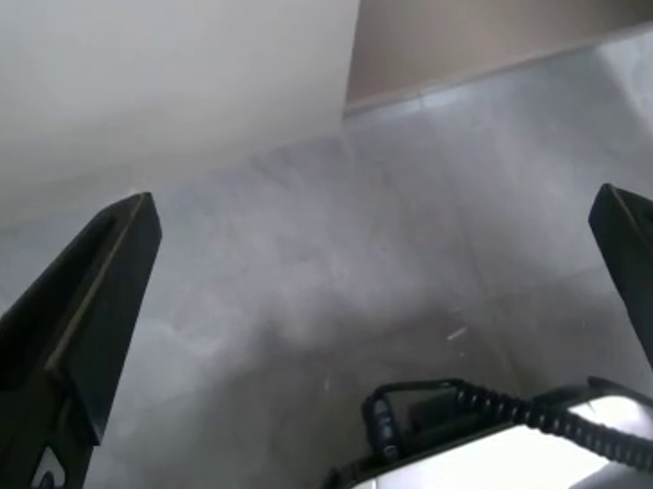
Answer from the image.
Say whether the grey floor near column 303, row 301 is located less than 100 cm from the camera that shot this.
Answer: yes
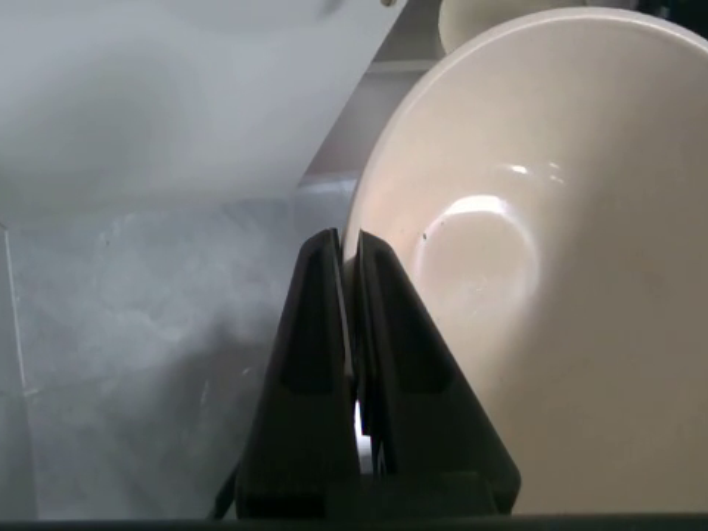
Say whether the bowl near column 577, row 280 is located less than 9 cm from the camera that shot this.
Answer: no
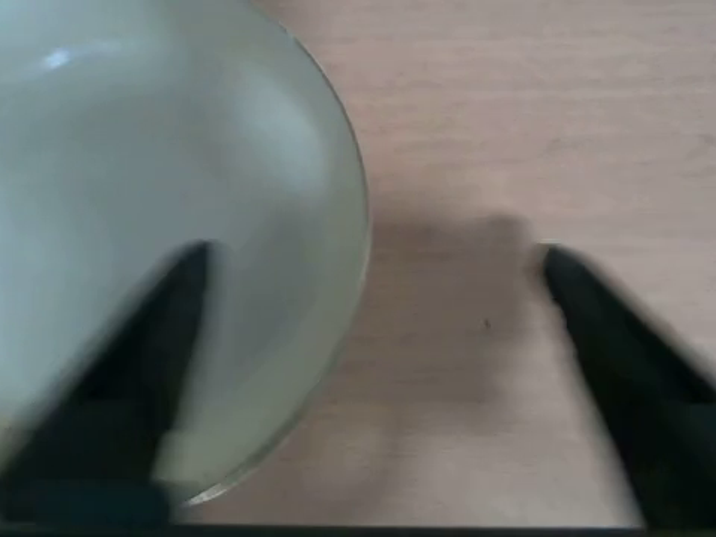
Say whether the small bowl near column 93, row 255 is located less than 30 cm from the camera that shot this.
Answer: yes
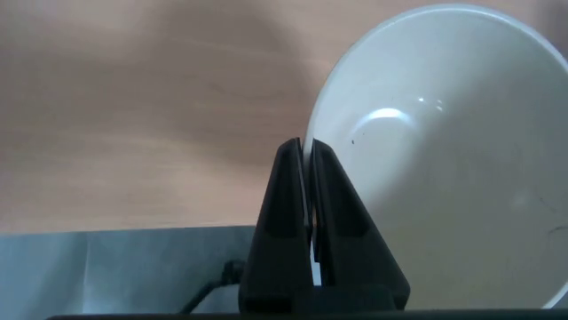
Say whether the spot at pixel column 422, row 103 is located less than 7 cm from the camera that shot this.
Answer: no
